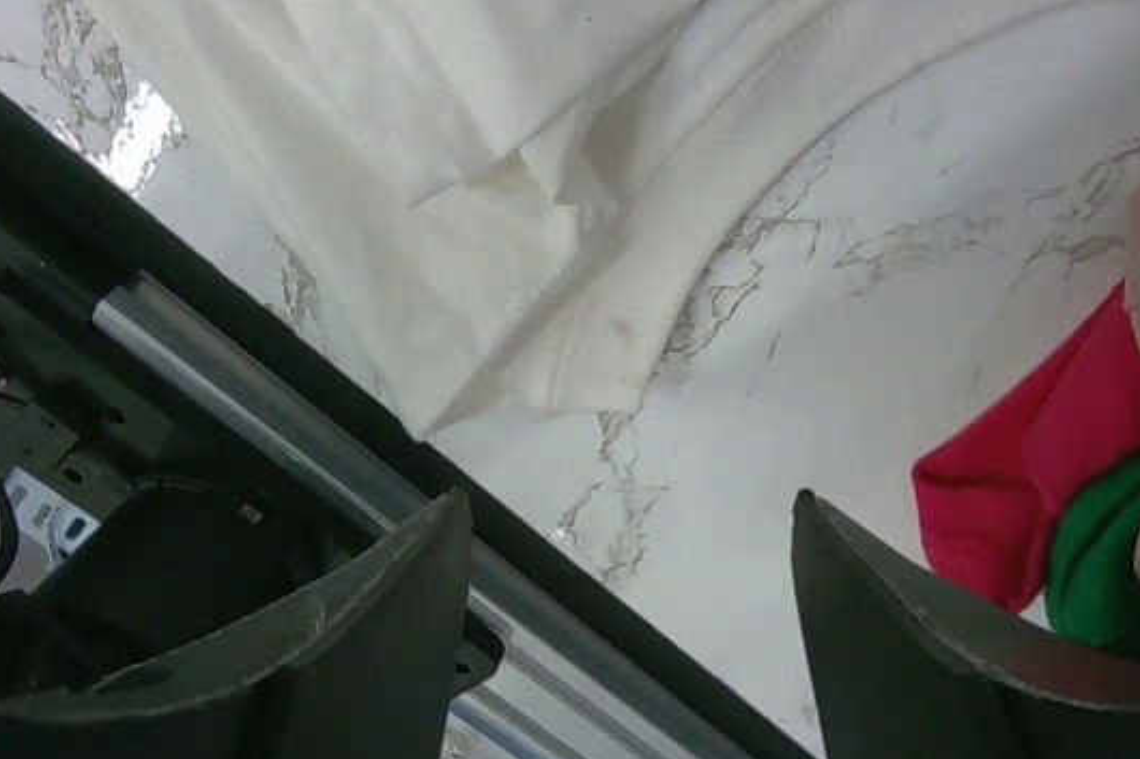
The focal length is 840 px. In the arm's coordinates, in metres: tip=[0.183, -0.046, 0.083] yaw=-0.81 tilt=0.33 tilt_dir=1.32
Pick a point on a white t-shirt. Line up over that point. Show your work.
White t-shirt: at (502, 106)
Where the gripper would land: (683, 325)
Gap right in the image ≈ -0.035 m
Gap up in the image ≈ 0.056 m
Image right, in the arm's axes = (cos(yaw), sin(yaw)) = (cos(-0.81), sin(-0.81)) = (0.689, -0.724)
Image up, in the arm's axes = (-sin(yaw), cos(yaw)) = (0.724, 0.689)
Move = gap right * image right + gap up * image up = -0.035 * (0.689, -0.724) + 0.056 * (0.724, 0.689) = (0.016, 0.064) m
New position = tip + move = (0.183, -0.046) + (0.016, 0.064) = (0.199, 0.018) m
Distance to move = sqrt(0.016^2 + 0.064^2) = 0.066 m
Lined up to begin with (within 0.02 m)? 0.066 >= 0.02, so no
